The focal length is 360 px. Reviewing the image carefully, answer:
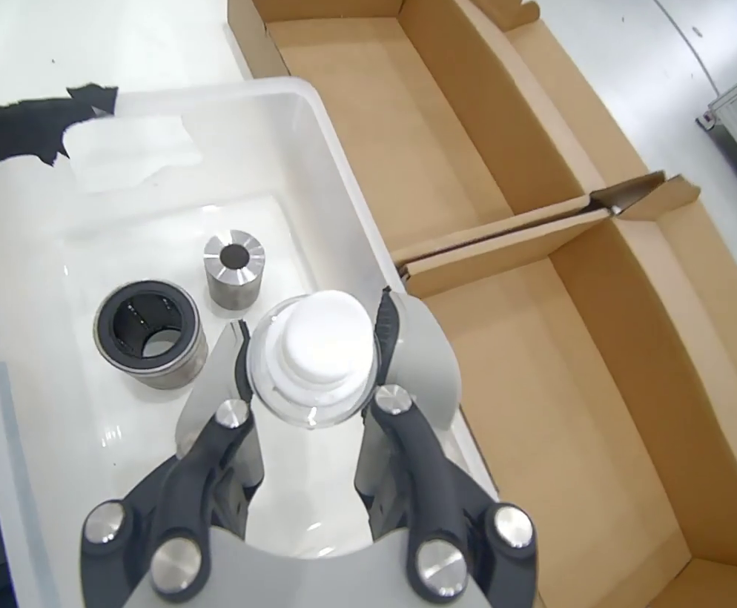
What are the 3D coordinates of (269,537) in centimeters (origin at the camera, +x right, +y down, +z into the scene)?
(-6.4, 15.1, 21.4)

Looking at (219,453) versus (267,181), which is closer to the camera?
(219,453)

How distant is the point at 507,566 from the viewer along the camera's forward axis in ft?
0.204

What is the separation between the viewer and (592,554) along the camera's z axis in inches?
10.99

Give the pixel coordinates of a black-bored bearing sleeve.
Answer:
(150, 345)

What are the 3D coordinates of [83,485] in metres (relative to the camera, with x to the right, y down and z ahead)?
(-0.173, 0.110, 0.187)

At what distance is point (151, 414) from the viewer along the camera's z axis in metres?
0.214

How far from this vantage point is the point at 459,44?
0.372m

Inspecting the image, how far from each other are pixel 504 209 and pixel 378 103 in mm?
166

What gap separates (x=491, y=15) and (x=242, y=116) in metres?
0.442

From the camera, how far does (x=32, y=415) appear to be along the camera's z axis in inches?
7.42

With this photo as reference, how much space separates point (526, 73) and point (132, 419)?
1.867 feet

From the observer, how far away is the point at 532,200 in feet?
1.167

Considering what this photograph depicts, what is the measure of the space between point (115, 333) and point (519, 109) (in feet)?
1.231

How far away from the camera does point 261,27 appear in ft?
0.898

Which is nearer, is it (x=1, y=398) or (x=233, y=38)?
(x=1, y=398)

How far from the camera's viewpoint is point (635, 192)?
0.309 metres

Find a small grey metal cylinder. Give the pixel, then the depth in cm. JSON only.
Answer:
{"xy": [234, 270], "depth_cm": 21.5}

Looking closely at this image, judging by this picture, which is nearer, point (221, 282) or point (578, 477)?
point (221, 282)
